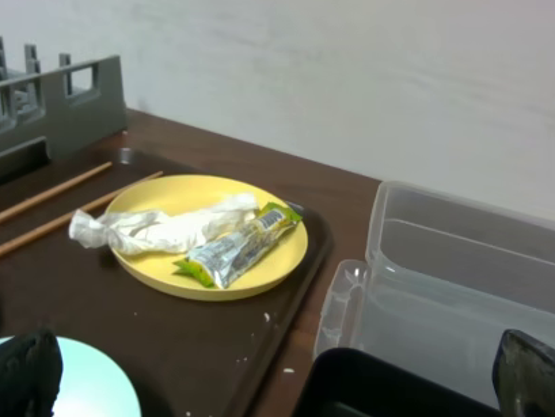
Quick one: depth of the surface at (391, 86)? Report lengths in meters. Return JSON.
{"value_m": 0.557}

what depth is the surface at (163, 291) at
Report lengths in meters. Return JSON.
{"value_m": 0.349}

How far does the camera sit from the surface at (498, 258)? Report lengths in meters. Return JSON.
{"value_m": 0.366}

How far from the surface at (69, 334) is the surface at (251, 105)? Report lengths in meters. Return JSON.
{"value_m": 0.414}

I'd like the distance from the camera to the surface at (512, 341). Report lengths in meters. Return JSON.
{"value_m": 0.088}

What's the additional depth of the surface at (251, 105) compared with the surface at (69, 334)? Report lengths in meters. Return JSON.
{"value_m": 0.326}

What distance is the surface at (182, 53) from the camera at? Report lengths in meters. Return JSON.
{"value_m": 0.621}

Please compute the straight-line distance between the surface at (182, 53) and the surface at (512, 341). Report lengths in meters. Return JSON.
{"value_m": 0.615}

